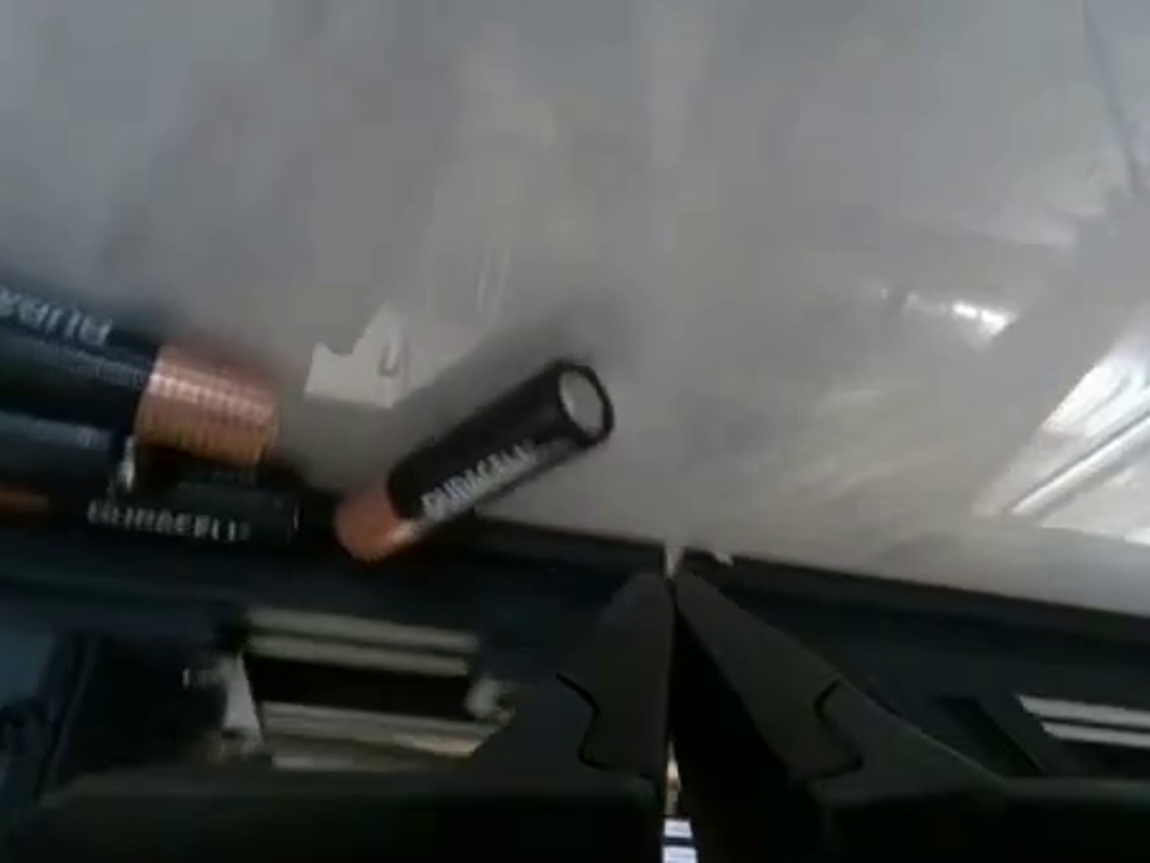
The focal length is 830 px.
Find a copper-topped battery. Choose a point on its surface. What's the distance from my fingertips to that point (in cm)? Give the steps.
Where the fingertips would meet: at (639, 609), depth ≈ 11.0 cm
Copper-topped battery: at (34, 351), depth ≈ 8.3 cm
Forward = object depth − fingertip depth = 8.3 − 11.0 = -2.7 cm
Right of the fingertips ≈ -6.4 cm
Down from the fingertips ≈ -3.1 cm
Total distance = √(forward² + right² + down²) = √((-2.7)² + (-6.4)² + (-3.1)²) = 7.6 cm
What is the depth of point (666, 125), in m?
0.066
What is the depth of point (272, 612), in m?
0.113
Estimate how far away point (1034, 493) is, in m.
0.115
